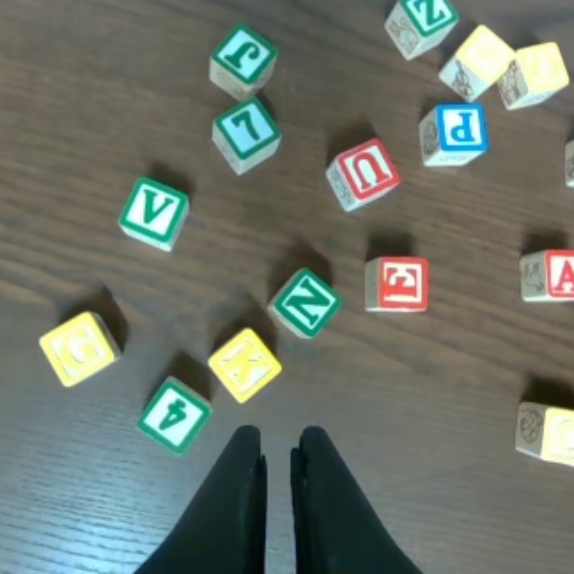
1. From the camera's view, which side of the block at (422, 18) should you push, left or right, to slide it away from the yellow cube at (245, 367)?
Left
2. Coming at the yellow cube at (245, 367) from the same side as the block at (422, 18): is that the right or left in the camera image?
Right
